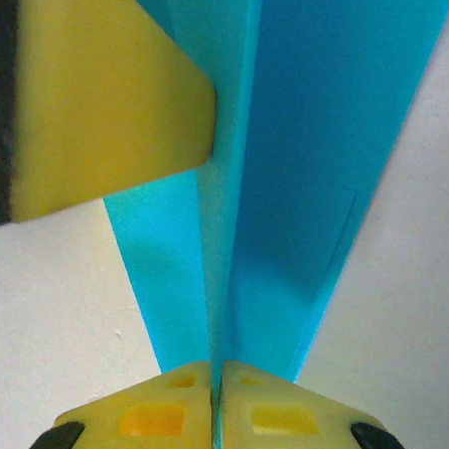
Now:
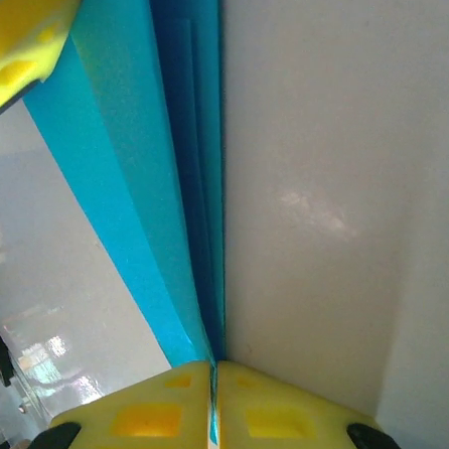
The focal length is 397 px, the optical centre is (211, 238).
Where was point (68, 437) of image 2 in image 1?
on the gripper
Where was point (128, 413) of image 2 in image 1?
on the gripper
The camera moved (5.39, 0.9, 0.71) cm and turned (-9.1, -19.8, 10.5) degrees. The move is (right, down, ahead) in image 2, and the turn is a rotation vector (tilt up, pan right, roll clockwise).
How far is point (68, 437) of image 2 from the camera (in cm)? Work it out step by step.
Same point in image 1: it moves with the camera, so can't triangulate
Estimated depth ~ 6.0 cm
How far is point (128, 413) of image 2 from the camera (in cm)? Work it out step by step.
Same point in image 1: it moves with the camera, so can't triangulate
Estimated depth ~ 7.0 cm
